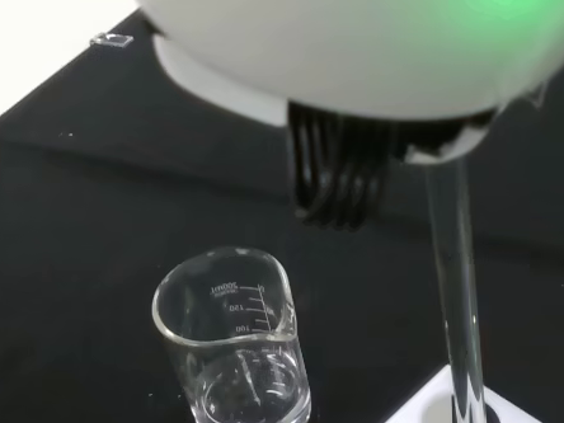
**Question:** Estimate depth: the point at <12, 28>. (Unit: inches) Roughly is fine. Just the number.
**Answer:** 105

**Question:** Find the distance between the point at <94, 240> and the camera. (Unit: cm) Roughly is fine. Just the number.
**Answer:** 58

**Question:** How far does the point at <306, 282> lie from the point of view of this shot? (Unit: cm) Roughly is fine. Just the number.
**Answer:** 51

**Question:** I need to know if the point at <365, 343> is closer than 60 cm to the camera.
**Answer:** yes

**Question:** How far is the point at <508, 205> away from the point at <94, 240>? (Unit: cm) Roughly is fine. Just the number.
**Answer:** 30

